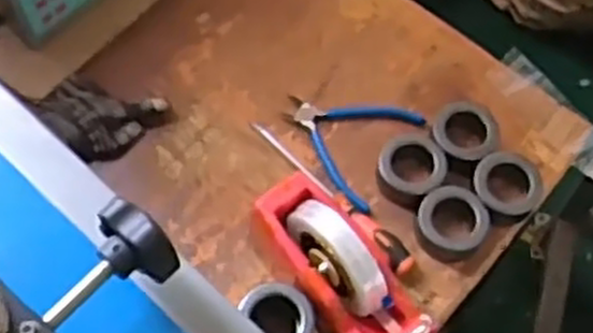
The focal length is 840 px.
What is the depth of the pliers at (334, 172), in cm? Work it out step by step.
Edge pixels: (292, 121), (427, 121)
Physical size across the view ≈ 14.5 cm
Size in pixels = 427 - 292 = 135 px
Distance = focal length · physical size / size in pixels = 840 · 14.5 / 135 = 90.2 cm
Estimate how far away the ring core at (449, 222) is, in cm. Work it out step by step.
Edge pixels: (415, 222), (491, 222)
Physical size across the view ≈ 7.7 cm
Size in pixels = 491 - 415 = 76 px
Distance = focal length · physical size / size in pixels = 840 · 7.7 / 76 = 85.1 cm
